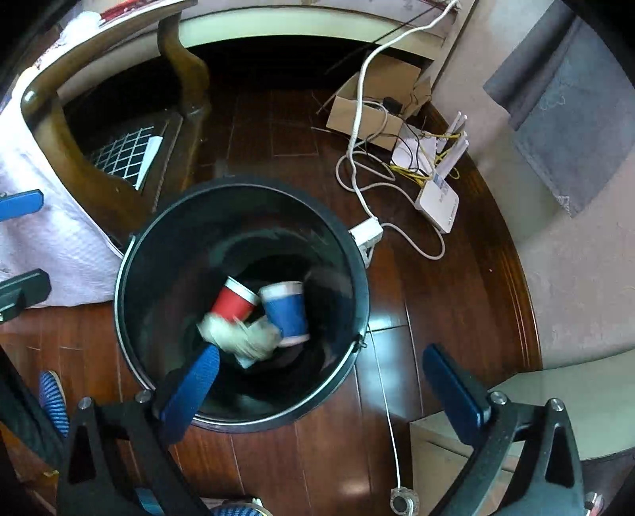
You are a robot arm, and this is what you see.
which of the blue paper cup at (285, 310) and the router at (436, 198) does the camera see from farther away
The router.

the depth at the black round bin at (130, 255)? Answer in millimeters. Roughly is fine.
~189 millimetres.

Please compare the spot at pixel (328, 140) and the spot at pixel (154, 236) and say which is nearer to the camera.
The spot at pixel (154, 236).

